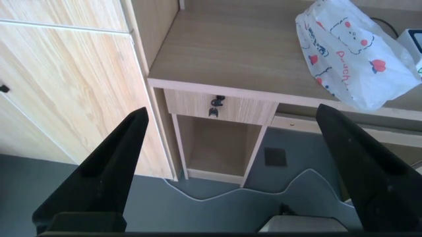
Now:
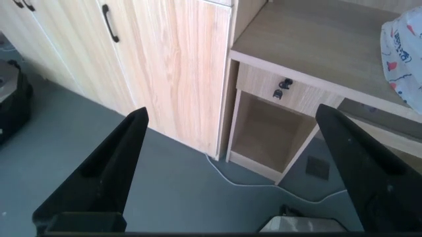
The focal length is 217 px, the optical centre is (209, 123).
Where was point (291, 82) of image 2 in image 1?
[223, 98]
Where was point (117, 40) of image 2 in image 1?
[7, 90]
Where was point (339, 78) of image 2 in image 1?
[269, 83]
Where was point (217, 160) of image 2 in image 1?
[176, 180]
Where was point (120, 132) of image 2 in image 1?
on the gripper
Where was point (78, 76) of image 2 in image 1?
out of view
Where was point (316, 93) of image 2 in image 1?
[251, 103]
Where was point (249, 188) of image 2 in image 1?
[216, 199]
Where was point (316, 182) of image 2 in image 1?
[277, 172]
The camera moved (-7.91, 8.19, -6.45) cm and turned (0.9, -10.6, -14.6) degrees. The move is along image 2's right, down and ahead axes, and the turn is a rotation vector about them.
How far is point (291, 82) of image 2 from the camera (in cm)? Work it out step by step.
Match in image 1: (223, 98)
Lens distortion: small
With the camera's turn undone = (223, 98) rotated by (-0.9, 10.6, 14.6) degrees = (269, 110)
Disparity in y = 110 - 82 = 28 px
Pixels from centre = 110 - 123 = -13 px
Depth = (focal length * move down - pixels from centre * move ahead) / disparity = (217 * 8.19 - (-13) * (-6.45)) / 28 = (1777.23 - 83.85) / 28 = 1693.38 / 28 = 60.5 cm
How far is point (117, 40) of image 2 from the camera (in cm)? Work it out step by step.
Match in image 1: (7, 90)
Lens distortion: small
With the camera's turn undone = (7, 90) rotated by (-0.9, 10.6, 14.6) degrees = (83, 59)
Disparity in x = 83 - 117 = -34 px
Pixels from centre = 83 - 209 = -126 px
Depth = (focal length * move right - pixels from centre * move ahead) / disparity = (217 * (-7.91) - (-126) * (-6.45)) / (-34) = (-1716.47 - 812.7) / (-34) = -2529.17 / (-34) = 74.4 cm
